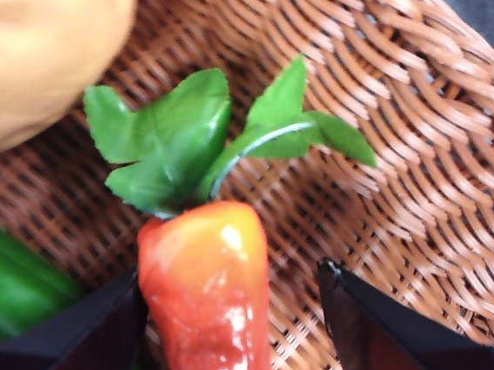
For someone behind the camera facing the same way, is the green vegetable seen at column 2, row 280 on their right-hand side?
No.
Which is safer from a crop that removes the top part of the photo, the tan-yellow potato seen at column 29, row 52 or the carrot seen at column 207, row 304?
The carrot.
When the green vegetable seen at column 2, row 280 is spotted after the carrot seen at column 207, row 304 during a straight side-to-side glance across the photo, toward which side, left or right, is the glance moving?
Left.
To push the wicker basket seen at column 403, row 140 out of the shot without it ever being centred, should the camera turn right or left?
Left.
Which side of the carrot seen at column 207, row 304, right or left, should a spoon go if it must sit between the carrot seen at column 207, row 304 and the tan-yellow potato seen at column 29, row 52 in the picture?
Left.
If I push the wicker basket seen at column 403, row 140 from its right side, will it move away from the centre or toward the centre of the photo?
Toward the centre.
